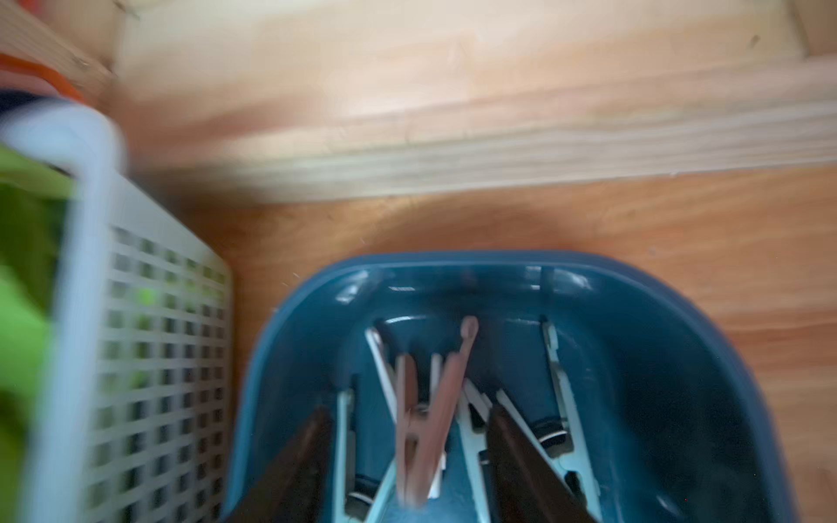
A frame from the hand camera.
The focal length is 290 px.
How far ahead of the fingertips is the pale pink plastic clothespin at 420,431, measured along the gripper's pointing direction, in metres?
0.023 metres
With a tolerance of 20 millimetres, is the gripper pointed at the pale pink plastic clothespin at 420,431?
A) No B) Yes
A
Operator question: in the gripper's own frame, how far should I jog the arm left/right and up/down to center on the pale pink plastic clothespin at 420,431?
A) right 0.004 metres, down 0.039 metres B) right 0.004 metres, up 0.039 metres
A
